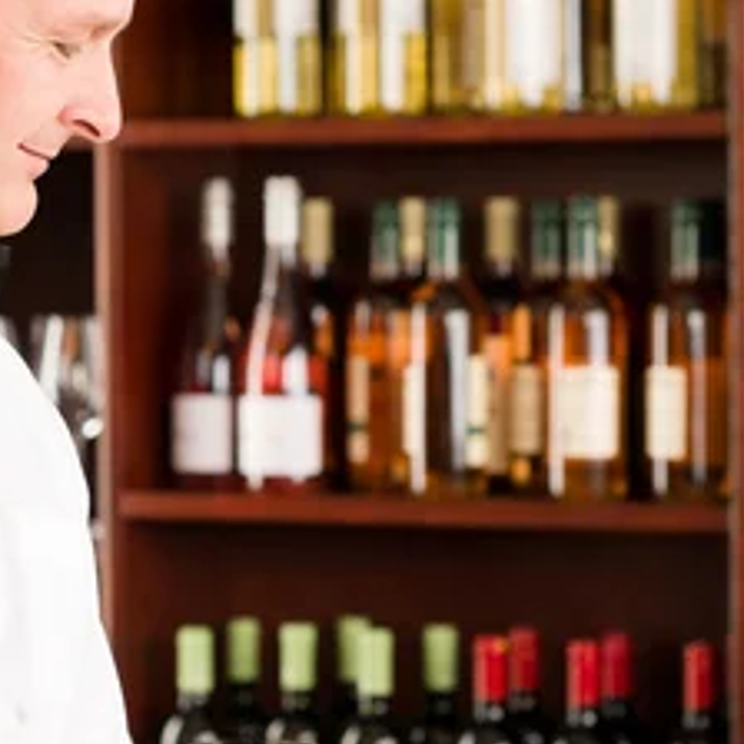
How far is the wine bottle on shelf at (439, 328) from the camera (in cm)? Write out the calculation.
Edges: (445, 198), (445, 494)
Real size: about 36.0 cm
Size in pixels = 494 - 198 = 296 px
Focal length: about 2930 px
Distance from the camera = focal length * real size / size in pixels = 2930 * 36.0 / 296 = 356.4 cm
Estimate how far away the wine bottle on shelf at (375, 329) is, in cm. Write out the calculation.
Edges: (375, 206), (368, 490)
Real size: about 35.0 cm
Size in pixels = sqrt((375 - 368)^2 + (490 - 206)^2) = 284 px
Distance from the camera = focal length * real size / size in pixels = 2930 * 35.0 / 284 = 361.1 cm
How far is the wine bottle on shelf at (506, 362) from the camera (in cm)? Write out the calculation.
Edges: (498, 195), (510, 488)
Real size: about 35.6 cm
Size in pixels = sqrt((510 - 498)^2 + (488 - 195)^2) = 293 px
Distance from the camera = focal length * real size / size in pixels = 2930 * 35.6 / 293 = 356.0 cm
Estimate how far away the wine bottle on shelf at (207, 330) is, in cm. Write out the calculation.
Edges: (211, 177), (200, 483)
Real size: about 38.4 cm
Size in pixels = sqrt((211 - 200)^2 + (483 - 177)^2) = 306 px
Distance from the camera = focal length * real size / size in pixels = 2930 * 38.4 / 306 = 367.7 cm
